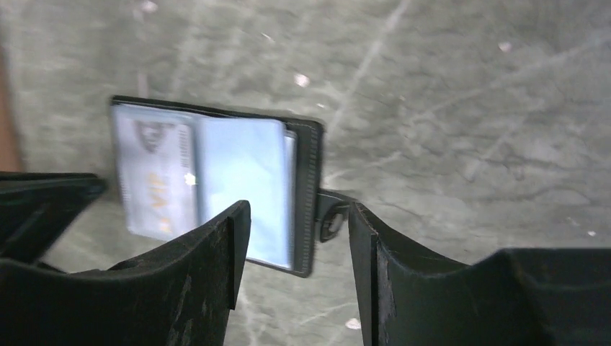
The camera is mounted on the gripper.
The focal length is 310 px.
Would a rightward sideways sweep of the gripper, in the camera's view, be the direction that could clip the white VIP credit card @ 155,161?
no
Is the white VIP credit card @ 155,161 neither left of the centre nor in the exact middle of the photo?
no
